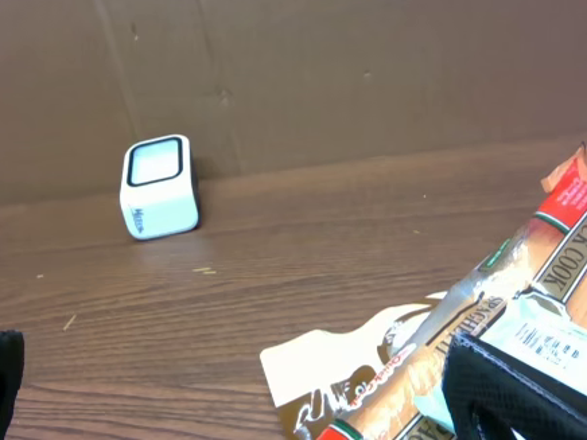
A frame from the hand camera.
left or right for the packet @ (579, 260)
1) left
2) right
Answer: 2) right
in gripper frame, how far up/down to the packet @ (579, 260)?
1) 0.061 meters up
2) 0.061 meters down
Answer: 2) 0.061 meters down
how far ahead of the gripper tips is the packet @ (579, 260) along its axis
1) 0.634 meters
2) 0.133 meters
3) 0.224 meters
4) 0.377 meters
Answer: 2) 0.133 meters
